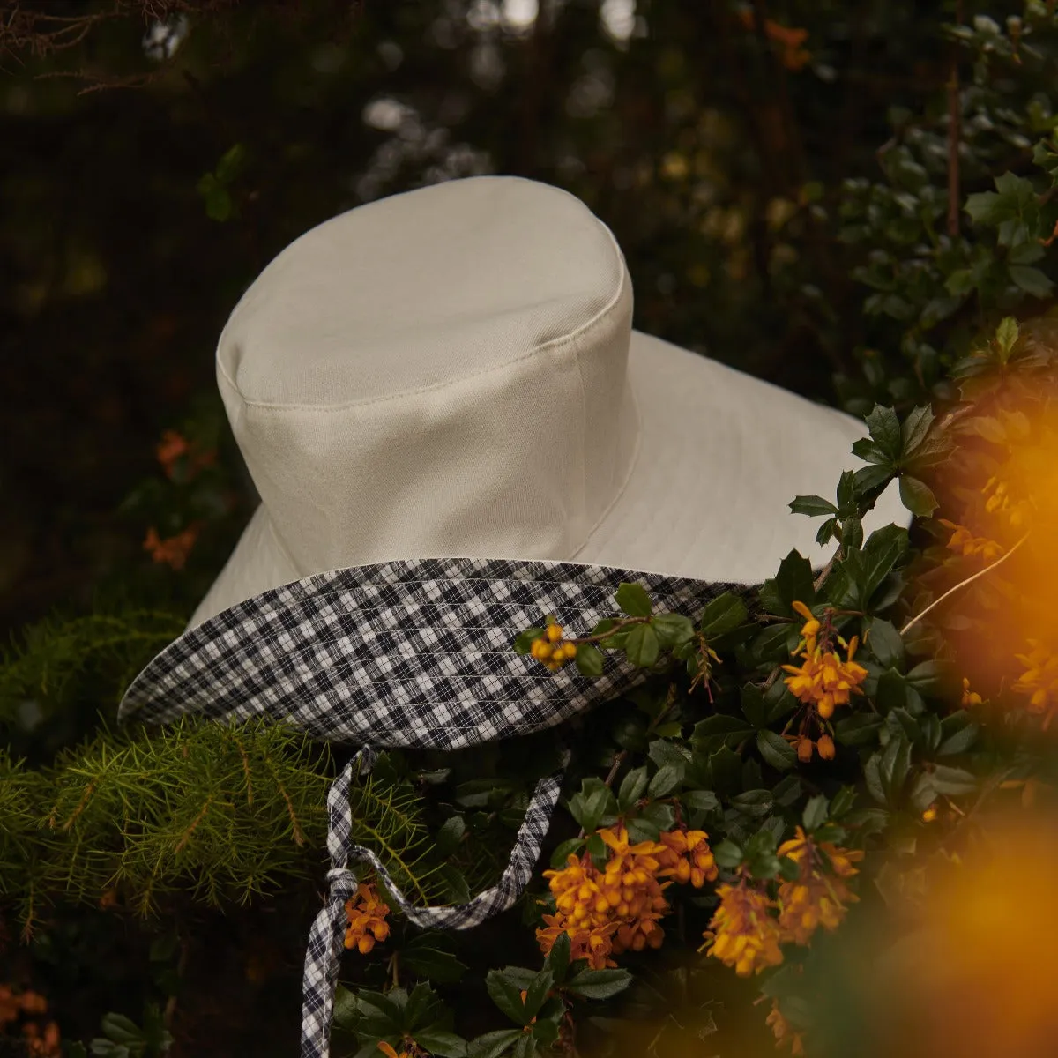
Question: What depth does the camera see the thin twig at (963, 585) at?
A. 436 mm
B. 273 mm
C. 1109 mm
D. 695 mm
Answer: D

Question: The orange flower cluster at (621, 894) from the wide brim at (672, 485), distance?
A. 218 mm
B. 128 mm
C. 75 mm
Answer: A

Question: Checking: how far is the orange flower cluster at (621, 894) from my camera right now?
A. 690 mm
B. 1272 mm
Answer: A

